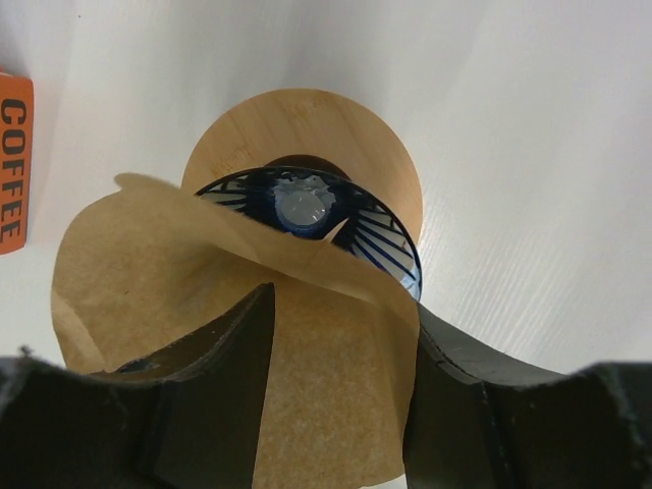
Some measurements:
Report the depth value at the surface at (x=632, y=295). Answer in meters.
0.33
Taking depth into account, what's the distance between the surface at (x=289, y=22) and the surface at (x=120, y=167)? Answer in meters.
0.16
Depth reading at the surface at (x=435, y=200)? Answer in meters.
0.31
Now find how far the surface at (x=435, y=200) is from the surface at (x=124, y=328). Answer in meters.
0.24
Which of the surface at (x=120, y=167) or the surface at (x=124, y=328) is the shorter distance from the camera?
surface at (x=124, y=328)
